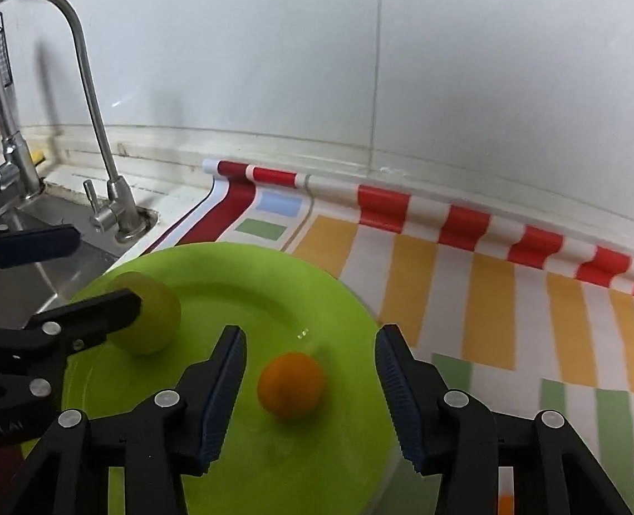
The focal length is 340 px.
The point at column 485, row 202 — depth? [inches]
9.9 in
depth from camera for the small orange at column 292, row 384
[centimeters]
15.4 cm
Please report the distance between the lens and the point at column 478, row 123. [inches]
8.9 in
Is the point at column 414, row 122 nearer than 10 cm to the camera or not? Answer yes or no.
no
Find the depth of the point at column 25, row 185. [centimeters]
37.5 cm
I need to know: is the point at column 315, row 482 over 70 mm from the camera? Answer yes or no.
yes
